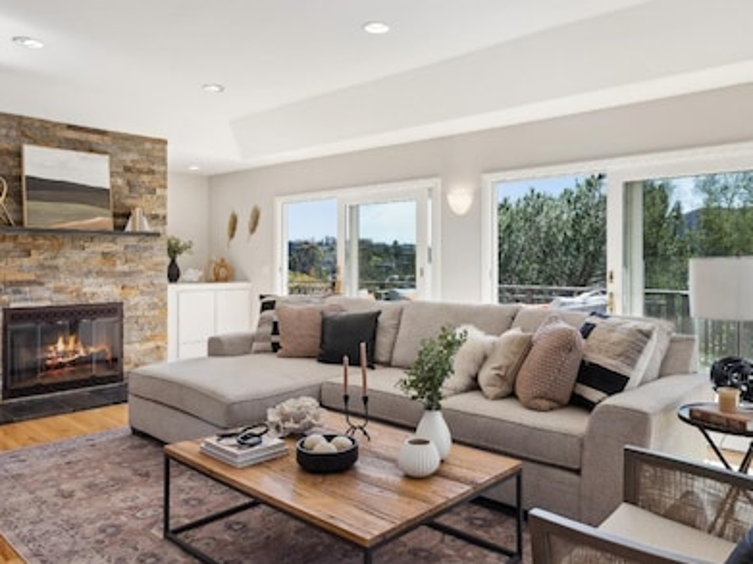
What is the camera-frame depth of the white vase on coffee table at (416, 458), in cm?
218.0
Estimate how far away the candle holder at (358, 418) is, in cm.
270.3
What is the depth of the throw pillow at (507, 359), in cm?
315.0
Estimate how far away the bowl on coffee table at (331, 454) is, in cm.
226.8
